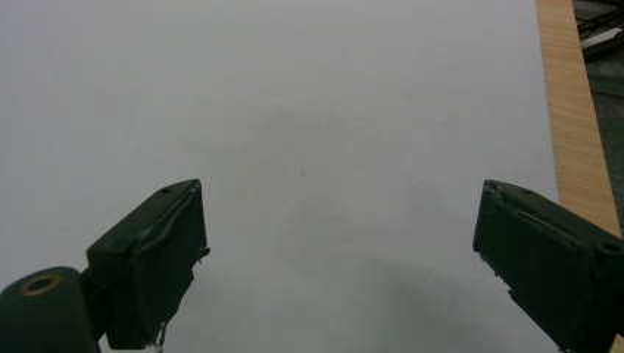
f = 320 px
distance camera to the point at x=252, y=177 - 15.2 centimetres.
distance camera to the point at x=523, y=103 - 17.7 centimetres.
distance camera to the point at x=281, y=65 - 19.2 centimetres.
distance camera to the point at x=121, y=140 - 16.3 centimetres.
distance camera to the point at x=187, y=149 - 16.0 centimetres.
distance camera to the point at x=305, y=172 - 15.3 centimetres.
